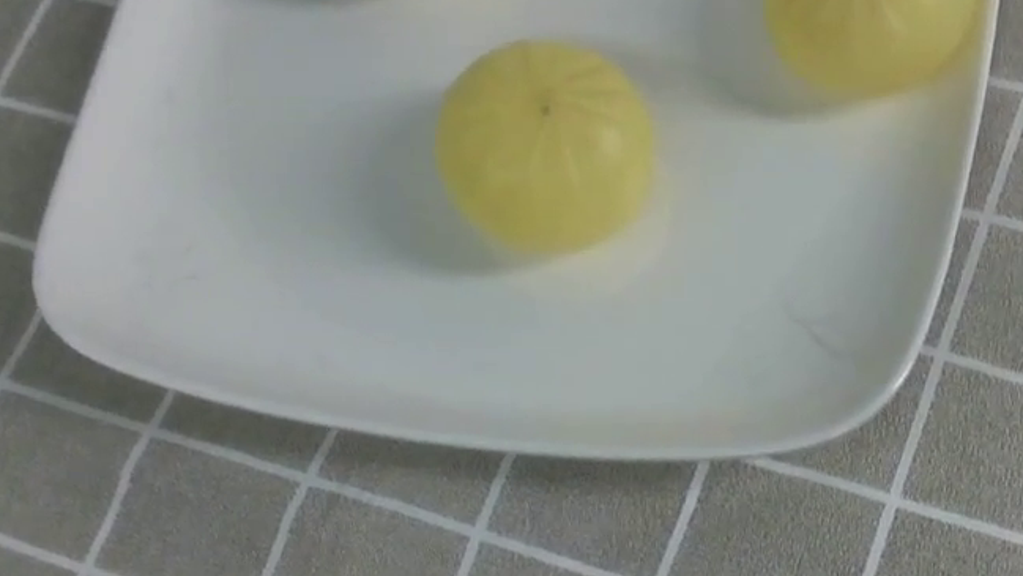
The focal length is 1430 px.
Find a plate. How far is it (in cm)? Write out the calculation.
Location: (270, 275)
Endpoints: (68, 151), (971, 151)
Size in pixels = 971 - 68 = 903 px
Physical size ≈ 24.5 cm
Distance = focal length × physical size / size in pixels = 1430 × 24.5 / 903 = 38.8 cm
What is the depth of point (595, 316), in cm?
37.6
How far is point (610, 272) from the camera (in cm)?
38.0
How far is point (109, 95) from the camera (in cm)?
40.4
